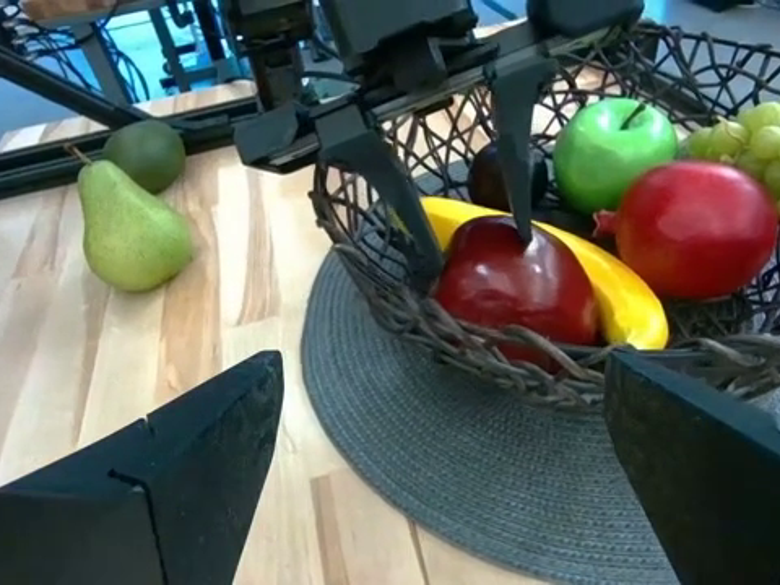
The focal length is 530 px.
Suppose someone nudged the yellow banana farther from the gripper. In the camera's view, would it shift right or left?
right
In a y-up frame laid over the photo, is the y component of the offset vector from the yellow banana toward the green apple positive or negative?
positive
